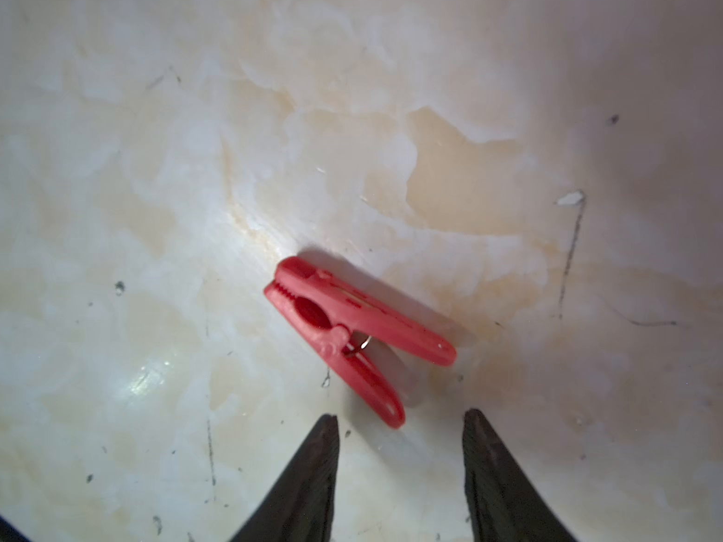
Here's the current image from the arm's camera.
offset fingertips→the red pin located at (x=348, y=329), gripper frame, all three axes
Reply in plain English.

From the current fingertip position, the red pin located at (x=348, y=329) is reached by moving 17 mm left, 29 mm up and 11 mm forward.

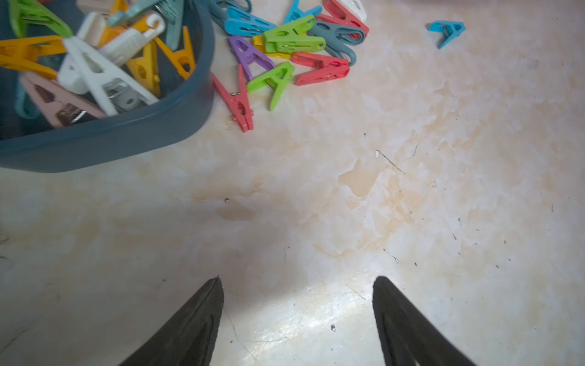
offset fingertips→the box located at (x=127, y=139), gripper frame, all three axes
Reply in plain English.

From the current fingertip position, the box located at (x=127, y=139) is reached by moving 97 mm left, 52 mm up and 54 mm forward.

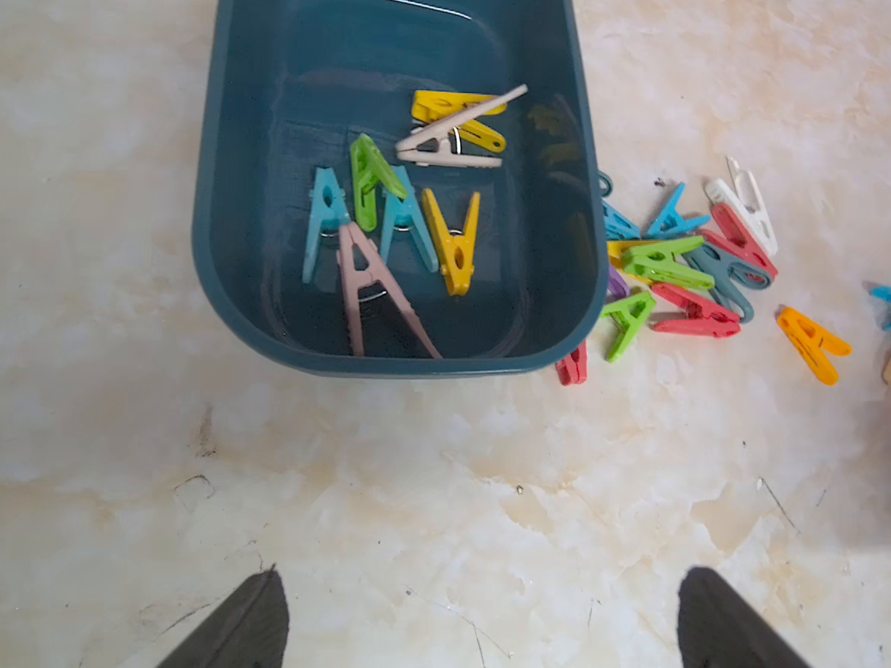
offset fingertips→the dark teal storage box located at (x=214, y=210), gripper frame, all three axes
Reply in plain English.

From the current fingertip position, the dark teal storage box is reached by moving 92 mm left, 38 mm up and 117 mm forward.

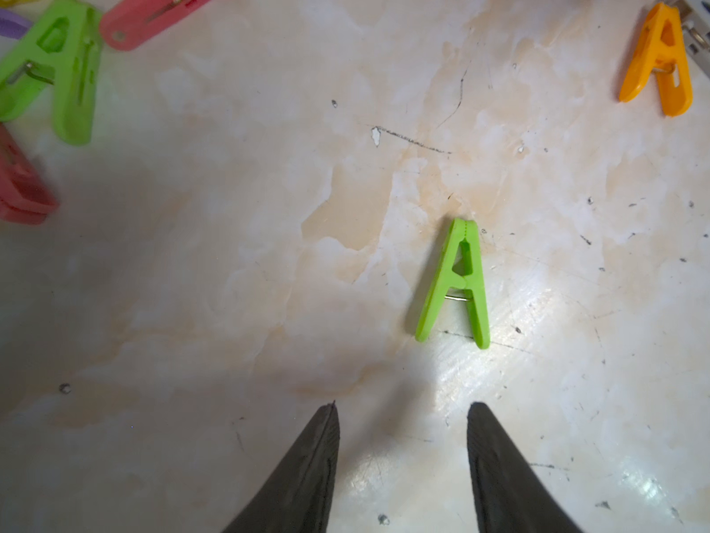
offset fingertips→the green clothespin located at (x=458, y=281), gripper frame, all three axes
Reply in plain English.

From the current fingertip position, the green clothespin located at (x=458, y=281) is reached by moving 24 mm right, 27 mm up and 39 mm forward.

